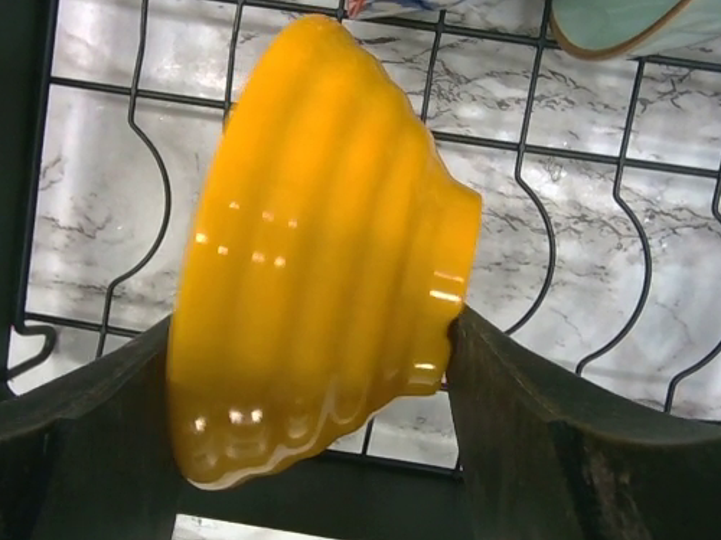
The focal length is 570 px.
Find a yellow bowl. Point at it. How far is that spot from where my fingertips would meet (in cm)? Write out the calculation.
Where the fingertips would meet: pixel (323, 316), depth ≈ 14.9 cm
Yellow bowl: pixel (335, 232), depth ≈ 10.7 cm
Forward = object depth - fingertip depth = 10.7 - 14.9 = -4.2 cm
Right of the fingertips ≈ 0.4 cm
Down from the fingertips ≈ -2.1 cm
Straight-line distance = √(forward² + right² + down²) = √((-4.2)² + 0.4² + (-2.1)²) = 4.7 cm
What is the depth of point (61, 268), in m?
0.236
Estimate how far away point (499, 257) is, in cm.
22.6
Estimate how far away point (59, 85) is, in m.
0.229
